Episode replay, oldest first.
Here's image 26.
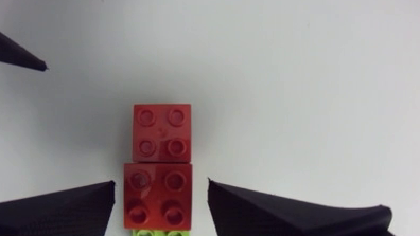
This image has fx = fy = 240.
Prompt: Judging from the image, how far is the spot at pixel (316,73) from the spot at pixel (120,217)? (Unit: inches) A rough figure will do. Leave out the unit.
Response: 7

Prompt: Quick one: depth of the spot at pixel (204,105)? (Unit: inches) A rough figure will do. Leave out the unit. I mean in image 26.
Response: 6

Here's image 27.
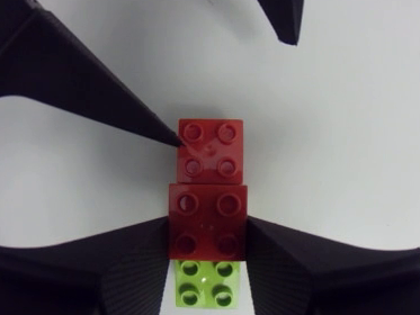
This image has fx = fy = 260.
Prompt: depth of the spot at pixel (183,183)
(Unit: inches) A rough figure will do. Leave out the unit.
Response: 4

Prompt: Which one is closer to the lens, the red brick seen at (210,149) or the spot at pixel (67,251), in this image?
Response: spot at pixel (67,251)

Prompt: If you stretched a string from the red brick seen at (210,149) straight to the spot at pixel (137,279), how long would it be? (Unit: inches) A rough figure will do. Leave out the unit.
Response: 3

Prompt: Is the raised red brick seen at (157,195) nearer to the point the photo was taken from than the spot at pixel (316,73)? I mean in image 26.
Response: Yes

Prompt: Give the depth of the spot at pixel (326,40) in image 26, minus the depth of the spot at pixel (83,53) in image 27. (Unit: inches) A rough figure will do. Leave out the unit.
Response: 5

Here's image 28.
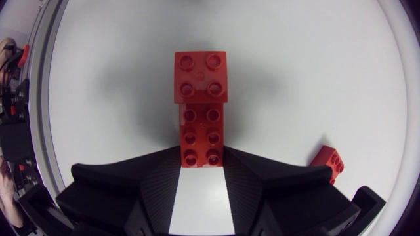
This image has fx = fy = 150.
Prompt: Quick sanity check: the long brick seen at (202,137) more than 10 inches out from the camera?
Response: No

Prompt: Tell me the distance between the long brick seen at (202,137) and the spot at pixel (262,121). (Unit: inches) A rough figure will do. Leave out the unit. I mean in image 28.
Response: 2

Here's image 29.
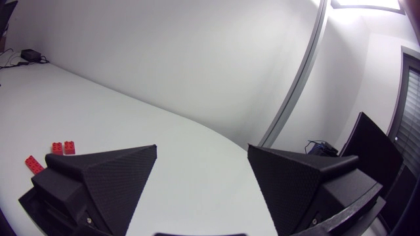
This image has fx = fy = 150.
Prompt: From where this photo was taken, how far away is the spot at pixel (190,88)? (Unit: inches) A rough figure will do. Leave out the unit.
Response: 32

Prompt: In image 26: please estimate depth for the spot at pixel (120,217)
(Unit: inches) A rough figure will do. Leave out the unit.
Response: 6

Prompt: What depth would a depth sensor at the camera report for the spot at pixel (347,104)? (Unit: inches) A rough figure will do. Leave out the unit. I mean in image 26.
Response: 7

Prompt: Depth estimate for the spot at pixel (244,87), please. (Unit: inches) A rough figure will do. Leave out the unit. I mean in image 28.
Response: 4

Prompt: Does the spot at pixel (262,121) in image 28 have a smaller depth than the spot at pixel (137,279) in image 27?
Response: No

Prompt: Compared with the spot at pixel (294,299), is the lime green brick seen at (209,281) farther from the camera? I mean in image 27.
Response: Yes

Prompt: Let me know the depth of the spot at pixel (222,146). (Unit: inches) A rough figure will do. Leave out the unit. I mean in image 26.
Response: 6

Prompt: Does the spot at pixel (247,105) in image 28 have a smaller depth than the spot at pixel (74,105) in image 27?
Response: No

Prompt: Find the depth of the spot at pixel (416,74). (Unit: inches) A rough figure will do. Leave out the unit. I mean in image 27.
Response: 5

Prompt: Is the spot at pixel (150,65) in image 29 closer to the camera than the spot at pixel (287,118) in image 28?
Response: No

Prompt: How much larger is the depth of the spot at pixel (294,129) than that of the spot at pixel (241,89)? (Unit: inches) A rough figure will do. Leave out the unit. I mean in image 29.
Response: 6

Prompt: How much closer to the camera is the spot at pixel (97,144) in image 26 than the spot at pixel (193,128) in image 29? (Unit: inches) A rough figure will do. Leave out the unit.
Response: 24

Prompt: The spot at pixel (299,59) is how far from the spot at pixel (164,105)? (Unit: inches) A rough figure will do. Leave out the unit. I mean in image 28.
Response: 5

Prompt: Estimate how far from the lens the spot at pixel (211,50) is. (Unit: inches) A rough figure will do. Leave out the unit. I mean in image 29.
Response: 29

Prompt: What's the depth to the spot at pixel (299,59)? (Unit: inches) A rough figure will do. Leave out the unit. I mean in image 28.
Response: 4

